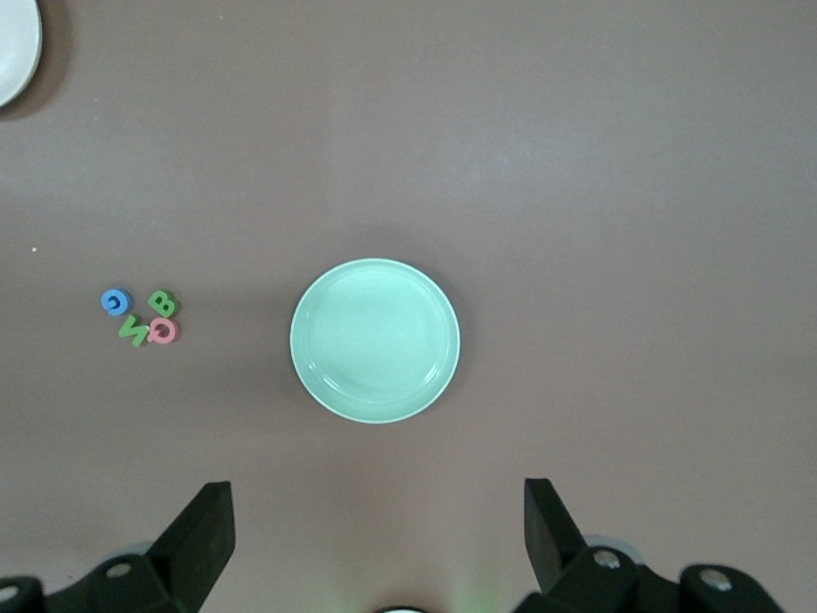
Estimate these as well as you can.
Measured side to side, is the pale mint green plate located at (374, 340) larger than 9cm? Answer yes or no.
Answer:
yes
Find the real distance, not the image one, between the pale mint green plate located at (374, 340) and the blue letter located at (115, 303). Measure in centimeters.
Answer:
31.7cm
